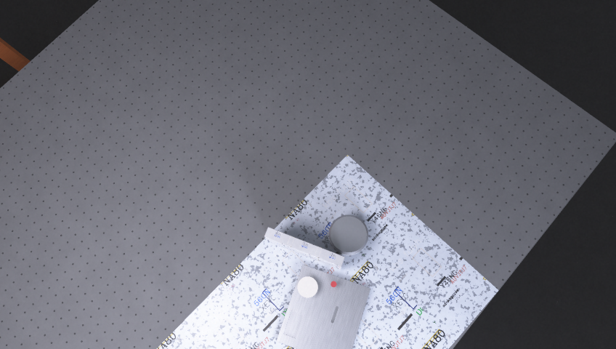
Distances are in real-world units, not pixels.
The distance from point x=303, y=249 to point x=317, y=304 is 15 cm.
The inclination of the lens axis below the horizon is 75°.
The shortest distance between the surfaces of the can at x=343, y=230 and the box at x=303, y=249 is 1 cm.
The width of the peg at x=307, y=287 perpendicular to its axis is 4 cm.
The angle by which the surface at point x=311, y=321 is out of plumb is 90°.
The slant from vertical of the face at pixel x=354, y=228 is 90°.
